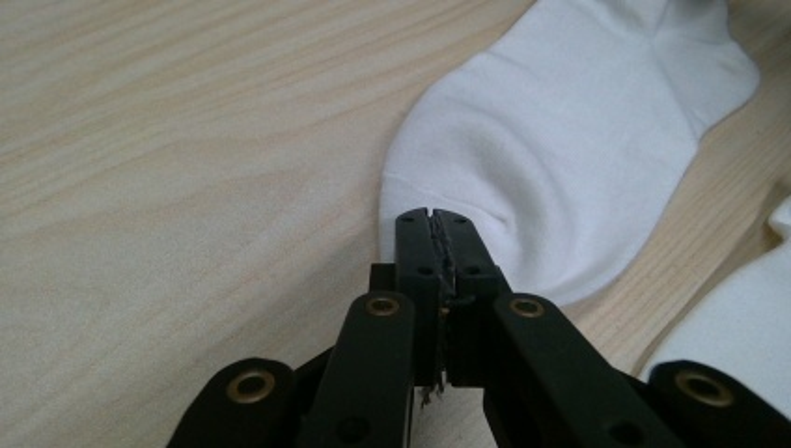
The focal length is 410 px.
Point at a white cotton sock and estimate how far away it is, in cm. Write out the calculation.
Position in the image: (545, 144)
Opposite edges: (463, 65), (661, 208)
Size in the image = sqrt((661 - 463)^2 + (208 - 65)^2) = 244 px
Physical size: about 8.5 cm
Distance = focal length * physical size / size in the image = 410 * 8.5 / 244 = 14.3 cm
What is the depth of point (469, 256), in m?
0.080
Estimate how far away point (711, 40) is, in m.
0.181
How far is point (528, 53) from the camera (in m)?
0.156
